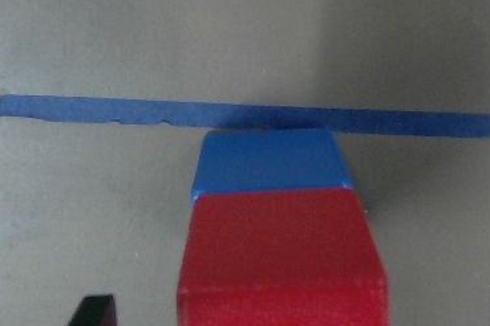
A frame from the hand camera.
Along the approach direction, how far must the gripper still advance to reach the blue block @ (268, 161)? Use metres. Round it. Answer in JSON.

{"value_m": 0.05}

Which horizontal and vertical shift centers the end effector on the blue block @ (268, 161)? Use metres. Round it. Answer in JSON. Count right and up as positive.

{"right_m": -0.01, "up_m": 0.03}

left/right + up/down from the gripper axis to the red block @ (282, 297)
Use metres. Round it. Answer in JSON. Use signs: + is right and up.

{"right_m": -0.01, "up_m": 0.01}

